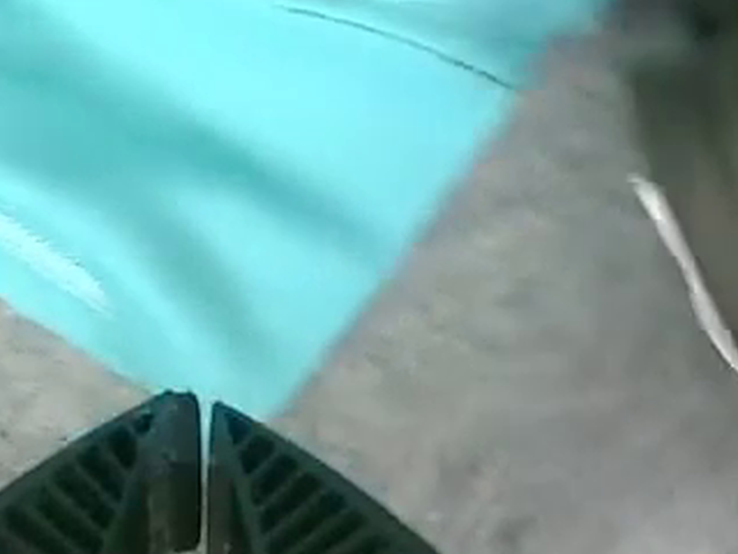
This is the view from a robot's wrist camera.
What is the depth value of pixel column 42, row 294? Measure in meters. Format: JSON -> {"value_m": 0.212}
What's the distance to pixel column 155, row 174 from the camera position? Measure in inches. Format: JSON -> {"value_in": 7.8}
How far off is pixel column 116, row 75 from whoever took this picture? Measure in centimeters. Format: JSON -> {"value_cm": 19.1}
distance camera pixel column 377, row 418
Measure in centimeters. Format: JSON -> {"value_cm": 23.2}
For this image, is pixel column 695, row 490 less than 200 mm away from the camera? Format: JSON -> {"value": false}
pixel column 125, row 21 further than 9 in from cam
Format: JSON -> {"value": false}
